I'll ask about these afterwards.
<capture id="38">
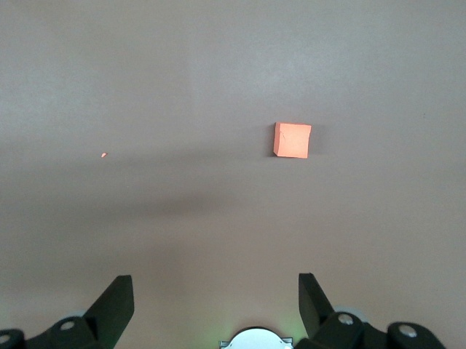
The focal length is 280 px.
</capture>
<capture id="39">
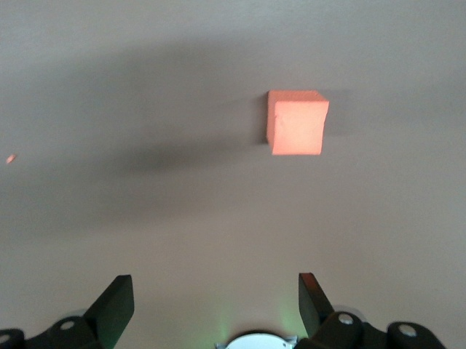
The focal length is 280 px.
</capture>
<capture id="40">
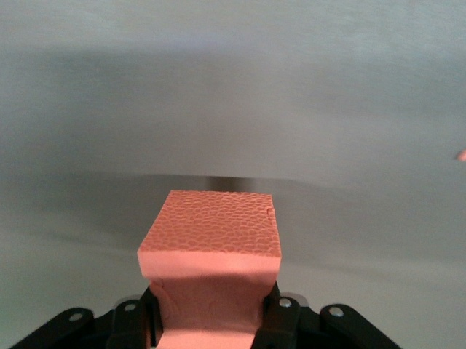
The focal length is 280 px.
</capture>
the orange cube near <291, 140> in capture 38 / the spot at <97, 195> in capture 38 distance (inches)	17.3
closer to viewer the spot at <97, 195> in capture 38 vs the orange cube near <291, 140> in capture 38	orange cube near <291, 140> in capture 38
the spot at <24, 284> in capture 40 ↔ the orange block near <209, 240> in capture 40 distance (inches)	9.2
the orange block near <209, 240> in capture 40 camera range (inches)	4.6
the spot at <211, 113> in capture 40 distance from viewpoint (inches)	7.0
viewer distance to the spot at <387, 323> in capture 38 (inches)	27.3
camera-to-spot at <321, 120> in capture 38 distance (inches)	22.7
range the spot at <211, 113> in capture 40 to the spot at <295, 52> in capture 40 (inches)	2.4
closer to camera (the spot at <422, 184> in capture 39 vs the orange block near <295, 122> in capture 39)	orange block near <295, 122> in capture 39
